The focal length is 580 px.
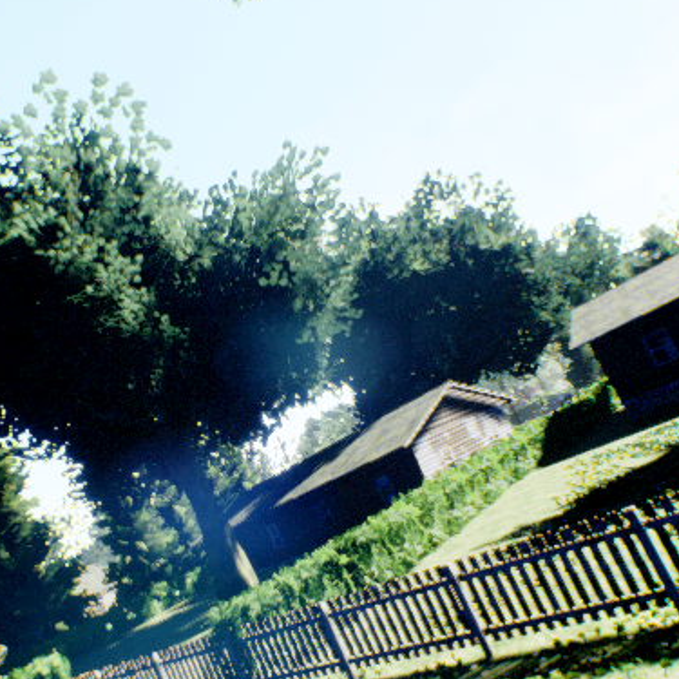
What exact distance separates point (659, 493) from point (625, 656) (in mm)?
7796

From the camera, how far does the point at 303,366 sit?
94.0 feet

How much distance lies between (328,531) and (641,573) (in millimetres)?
27593

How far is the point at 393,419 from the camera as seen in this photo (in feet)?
111

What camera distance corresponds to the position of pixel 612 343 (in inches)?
1208

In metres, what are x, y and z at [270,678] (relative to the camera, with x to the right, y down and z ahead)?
(-1.28, 6.35, 10.03)

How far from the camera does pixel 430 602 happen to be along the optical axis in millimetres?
8535

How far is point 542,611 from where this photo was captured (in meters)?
7.77

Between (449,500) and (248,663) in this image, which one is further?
(449,500)

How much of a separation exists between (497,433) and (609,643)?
28872mm

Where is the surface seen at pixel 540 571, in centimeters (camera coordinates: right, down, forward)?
(265, 313, 778)

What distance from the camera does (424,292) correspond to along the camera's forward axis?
42.6m

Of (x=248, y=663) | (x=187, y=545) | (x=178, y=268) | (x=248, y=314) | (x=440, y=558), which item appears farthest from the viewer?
(x=187, y=545)

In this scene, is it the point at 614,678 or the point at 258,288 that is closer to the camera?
the point at 614,678

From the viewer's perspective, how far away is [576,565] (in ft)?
35.0

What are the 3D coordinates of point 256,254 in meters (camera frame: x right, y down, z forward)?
(-3.91, -3.72, 26.74)

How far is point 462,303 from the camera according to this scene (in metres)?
48.8

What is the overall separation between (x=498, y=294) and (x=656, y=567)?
38910 mm

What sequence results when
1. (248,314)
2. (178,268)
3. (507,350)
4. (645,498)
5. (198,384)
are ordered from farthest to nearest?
(507,350) > (198,384) > (248,314) > (178,268) > (645,498)

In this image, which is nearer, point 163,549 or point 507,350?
point 163,549

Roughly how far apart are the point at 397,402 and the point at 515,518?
34419 millimetres

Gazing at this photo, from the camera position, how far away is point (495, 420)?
35.8 metres

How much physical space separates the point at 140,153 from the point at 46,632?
119 ft
